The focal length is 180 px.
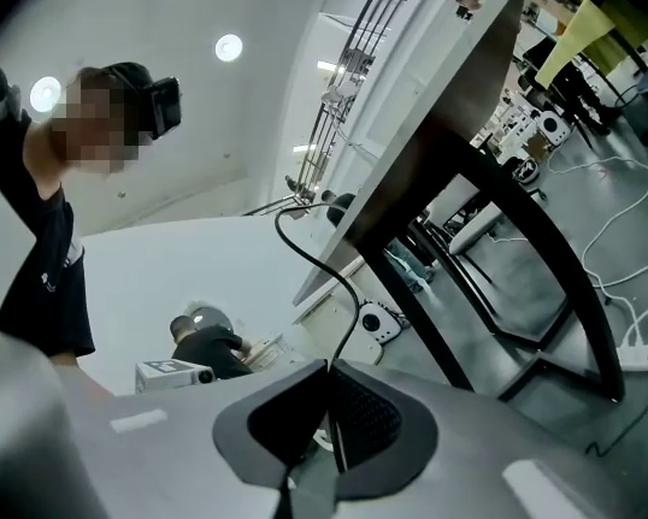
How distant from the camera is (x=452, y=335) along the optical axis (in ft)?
3.092

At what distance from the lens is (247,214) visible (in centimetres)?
448.2

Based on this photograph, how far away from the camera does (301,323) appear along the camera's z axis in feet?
5.079

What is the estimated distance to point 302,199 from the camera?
5171 millimetres

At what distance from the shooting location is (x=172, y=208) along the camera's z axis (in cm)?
479.9

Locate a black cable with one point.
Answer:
(334, 273)

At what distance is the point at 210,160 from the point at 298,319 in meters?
5.630

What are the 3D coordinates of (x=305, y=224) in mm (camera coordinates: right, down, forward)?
(-520, -971, 5023)

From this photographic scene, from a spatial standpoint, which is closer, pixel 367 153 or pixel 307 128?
pixel 367 153

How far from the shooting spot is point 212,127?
12.722 feet

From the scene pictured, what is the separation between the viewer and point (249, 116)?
4.175 metres

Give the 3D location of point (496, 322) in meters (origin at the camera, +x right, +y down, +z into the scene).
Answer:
(0.884, 0.311, 0.678)

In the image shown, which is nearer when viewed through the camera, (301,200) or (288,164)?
(301,200)

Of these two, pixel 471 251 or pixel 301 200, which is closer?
pixel 471 251

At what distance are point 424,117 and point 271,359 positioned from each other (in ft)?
5.226

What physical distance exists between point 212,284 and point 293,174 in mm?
6358

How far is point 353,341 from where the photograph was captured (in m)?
1.434

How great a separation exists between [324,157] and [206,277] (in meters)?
3.784
